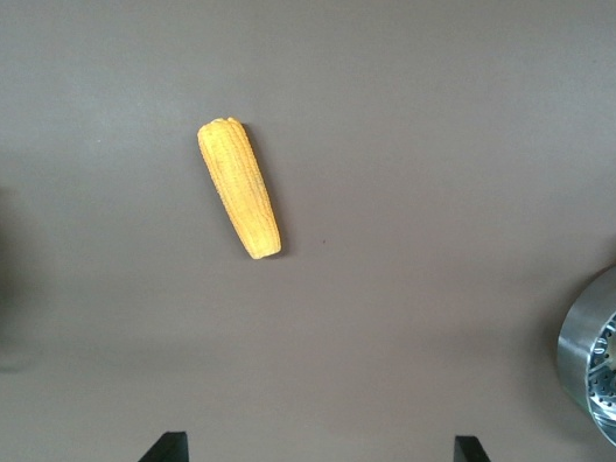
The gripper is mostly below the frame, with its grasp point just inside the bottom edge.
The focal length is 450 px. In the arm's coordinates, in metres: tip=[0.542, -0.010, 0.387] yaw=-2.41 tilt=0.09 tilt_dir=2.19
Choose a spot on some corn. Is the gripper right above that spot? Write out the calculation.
Corn: pixel (226, 151)
Where the gripper would land: (346, 264)
Error right in the image ≈ -0.123 m
Error up in the image ≈ 0.129 m
Image right, in the arm's axes = (cos(yaw), sin(yaw)) = (cos(-2.41), sin(-2.41)) = (-0.744, -0.668)
Image up, in the arm's axes = (-sin(yaw), cos(yaw)) = (0.668, -0.744)
Move = error right × image right + error up × image up = -0.123 × (-0.744, -0.668) + 0.129 × (0.668, -0.744) = (0.178, -0.014) m
Goal = tip + move = (0.542, -0.010) + (0.178, -0.014) = (0.720, -0.024) m
Distance to move = √(0.178² + (-0.014)²) = 0.179 m
Lined up (within 0.02 m)? 0.179 ≥ 0.02, so no
